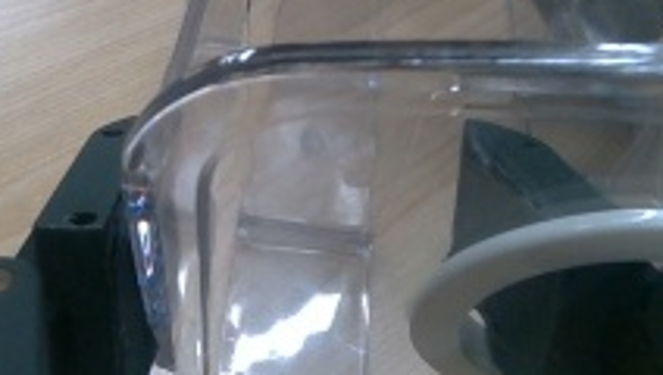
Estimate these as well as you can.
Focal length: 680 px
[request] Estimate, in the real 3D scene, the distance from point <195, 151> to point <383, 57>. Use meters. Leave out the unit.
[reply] 0.025
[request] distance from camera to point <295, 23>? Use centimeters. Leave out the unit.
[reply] 26.7
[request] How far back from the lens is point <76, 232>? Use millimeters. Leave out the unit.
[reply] 75
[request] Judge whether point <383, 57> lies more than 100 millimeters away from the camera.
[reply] No.
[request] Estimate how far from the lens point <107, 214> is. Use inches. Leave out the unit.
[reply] 3.1
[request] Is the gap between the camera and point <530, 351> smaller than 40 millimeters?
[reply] No.
